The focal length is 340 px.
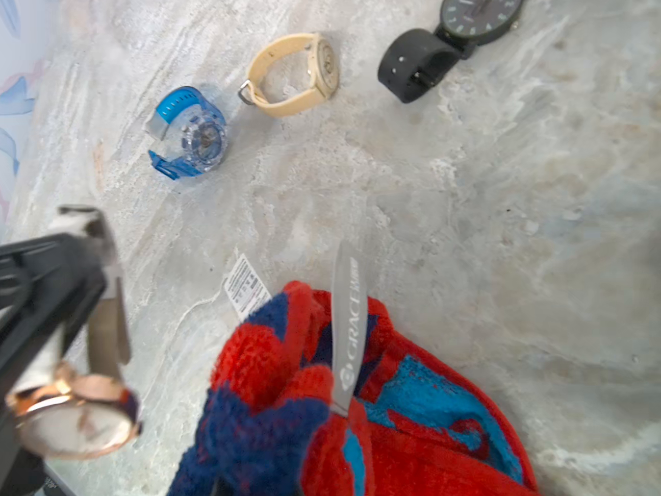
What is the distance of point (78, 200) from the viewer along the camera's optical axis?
1.168 feet

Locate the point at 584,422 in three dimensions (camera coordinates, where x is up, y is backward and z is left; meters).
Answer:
(-0.073, -0.172, -0.110)

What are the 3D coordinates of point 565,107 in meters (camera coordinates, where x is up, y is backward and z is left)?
(0.064, -0.199, -0.114)

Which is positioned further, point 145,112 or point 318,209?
point 145,112

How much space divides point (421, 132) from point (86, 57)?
435 millimetres

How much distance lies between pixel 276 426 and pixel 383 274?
0.152 meters

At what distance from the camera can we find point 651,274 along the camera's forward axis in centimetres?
17.5

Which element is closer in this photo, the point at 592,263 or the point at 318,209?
the point at 592,263

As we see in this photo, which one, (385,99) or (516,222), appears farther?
(385,99)

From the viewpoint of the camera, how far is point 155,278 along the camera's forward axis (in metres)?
0.287

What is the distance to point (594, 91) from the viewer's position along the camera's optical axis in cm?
19.6

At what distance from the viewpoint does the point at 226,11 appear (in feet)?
1.014

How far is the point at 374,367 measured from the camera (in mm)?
185

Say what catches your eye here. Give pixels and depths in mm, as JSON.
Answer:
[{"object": "rose-gold watch", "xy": [76, 420], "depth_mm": 75}]

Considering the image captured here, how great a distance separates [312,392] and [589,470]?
0.157 metres

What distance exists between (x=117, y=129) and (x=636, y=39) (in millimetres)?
402

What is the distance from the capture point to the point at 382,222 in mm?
221

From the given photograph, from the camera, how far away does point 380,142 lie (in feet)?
0.760
